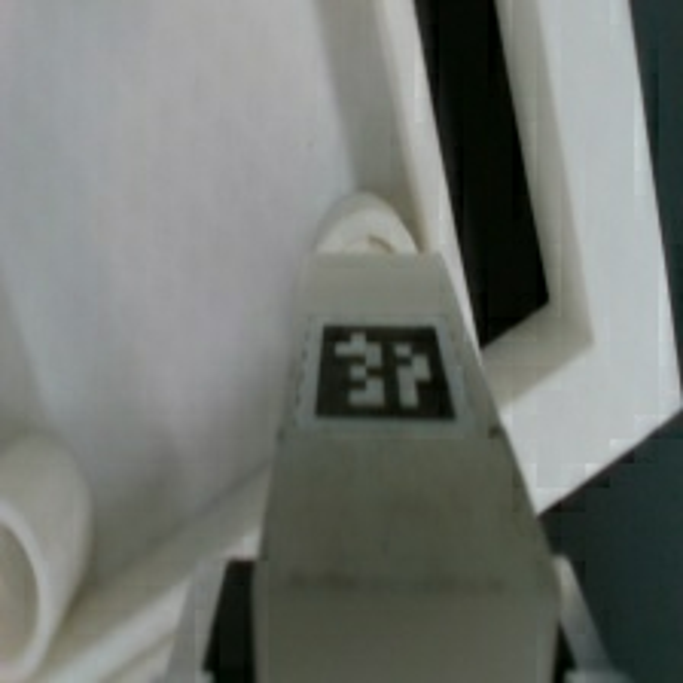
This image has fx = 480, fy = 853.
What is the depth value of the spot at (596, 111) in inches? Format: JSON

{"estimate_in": 4.7}

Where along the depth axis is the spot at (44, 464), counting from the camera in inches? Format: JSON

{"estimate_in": 5.9}

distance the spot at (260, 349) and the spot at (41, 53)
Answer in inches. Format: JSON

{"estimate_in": 3.1}

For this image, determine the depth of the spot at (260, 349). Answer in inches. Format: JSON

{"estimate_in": 6.0}

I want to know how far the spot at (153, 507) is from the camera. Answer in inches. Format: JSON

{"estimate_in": 6.2}

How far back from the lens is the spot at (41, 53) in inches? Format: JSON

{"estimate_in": 5.5}

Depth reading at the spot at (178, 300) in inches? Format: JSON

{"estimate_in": 5.9}

